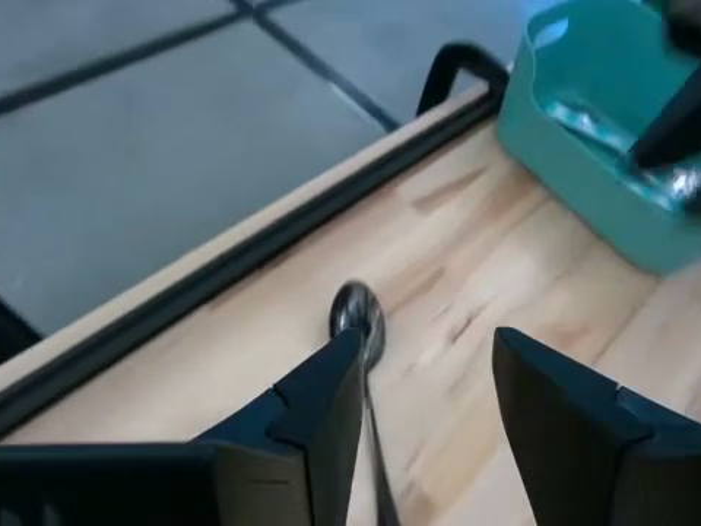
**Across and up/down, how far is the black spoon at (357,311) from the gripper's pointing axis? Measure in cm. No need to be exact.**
left 3 cm / down 10 cm

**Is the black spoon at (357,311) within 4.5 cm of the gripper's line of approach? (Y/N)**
N

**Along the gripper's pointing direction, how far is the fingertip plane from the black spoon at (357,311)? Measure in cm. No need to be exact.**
22 cm

